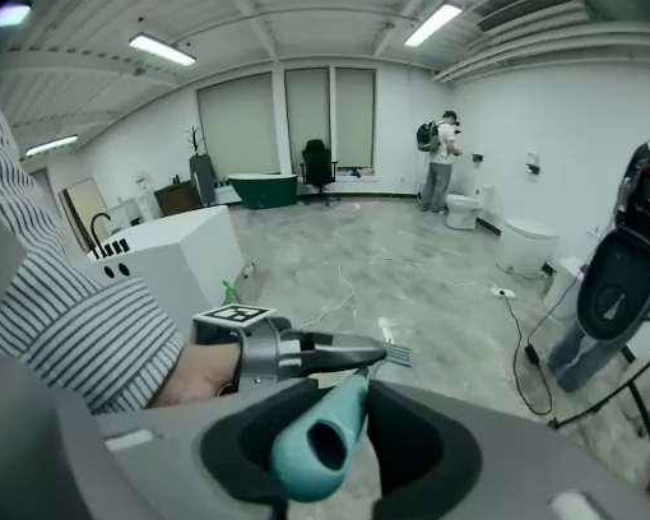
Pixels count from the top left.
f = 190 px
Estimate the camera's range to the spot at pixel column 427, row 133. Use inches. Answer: 102.6 inches
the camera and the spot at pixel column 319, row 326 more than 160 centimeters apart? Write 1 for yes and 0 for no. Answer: 0
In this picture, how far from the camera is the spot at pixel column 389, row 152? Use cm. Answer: 364.5 centimeters
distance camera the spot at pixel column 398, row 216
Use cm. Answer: 293.2 centimeters
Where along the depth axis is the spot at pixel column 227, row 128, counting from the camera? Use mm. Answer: 3472 millimeters
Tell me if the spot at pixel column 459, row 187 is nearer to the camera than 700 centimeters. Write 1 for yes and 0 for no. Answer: 1
